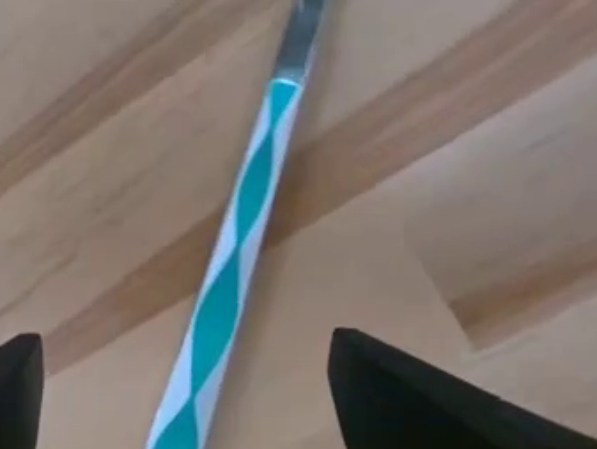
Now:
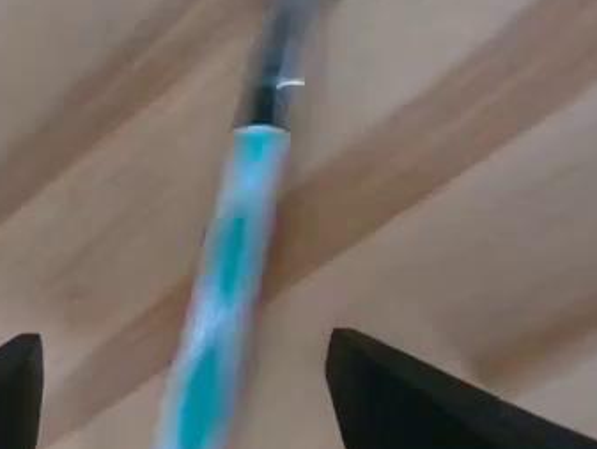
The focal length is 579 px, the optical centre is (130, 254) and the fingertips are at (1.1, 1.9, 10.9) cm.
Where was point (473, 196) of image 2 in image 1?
[471, 154]
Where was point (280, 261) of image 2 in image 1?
[297, 204]
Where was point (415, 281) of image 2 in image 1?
[412, 228]
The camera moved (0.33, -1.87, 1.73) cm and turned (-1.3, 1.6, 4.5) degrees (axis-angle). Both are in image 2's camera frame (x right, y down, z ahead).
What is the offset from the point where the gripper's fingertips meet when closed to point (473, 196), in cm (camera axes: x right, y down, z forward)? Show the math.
In image 1: (471, 154)
Lens distortion: small
With the camera's turn undone = (471, 154) rotated by (1.3, -1.6, -4.5) degrees = (442, 117)
Shift in y = 117 - 196 = -79 px
Pixels from centre = 117 - 254 = -137 px
Depth = (focal length * move down - pixels from centre * move ahead) / shift = (579 * (-1.87) - (-137) * 1.73) / (-79) = (-1082.73 - (-237.01)) / (-79) = -845.72 / (-79) = 10.7 cm
Right of the camera = (x - centre x) * depth / focal length = (473 - 130) * 10.7 / 579 = 6.3 cm
Down from the camera = (y - centre y) * depth / focal length = (196 - 254) * 10.7 / 579 = -1.1 cm
From the fingertips = (right, down, depth) - fingertips = (6.3, -1.1, 10.7) - (1.1, 1.9, 10.9) = (5.2, -3.0, -0.2) cm
Between the fingers? no
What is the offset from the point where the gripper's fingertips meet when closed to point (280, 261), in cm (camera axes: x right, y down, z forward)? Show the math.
In image 1: (297, 204)
Lens distortion: small
With the camera's turn undone = (297, 204) rotated by (1.3, -1.6, -4.5) degrees = (275, 179)
Shift in y = 179 - 261 = -82 px
Pixels from centre = 179 - 254 = -75 px
Depth = (focal length * move down - pixels from centre * move ahead) / shift = (579 * (-1.87) - (-75) * 1.73) / (-82) = (-1082.73 - (-129.75)) / (-82) = -952.98 / (-82) = 11.6 cm
Right of the camera = (x - centre x) * depth / focal length = (280 - 130) * 11.6 / 579 = 3.0 cm
Down from the camera = (y - centre y) * depth / focal length = (261 - 254) * 11.6 / 579 = 0.1 cm
From the fingertips = (right, down, depth) - fingertips = (3.0, 0.1, 11.6) - (1.1, 1.9, 10.9) = (1.9, -1.8, 0.7) cm
Between the fingers? maybe
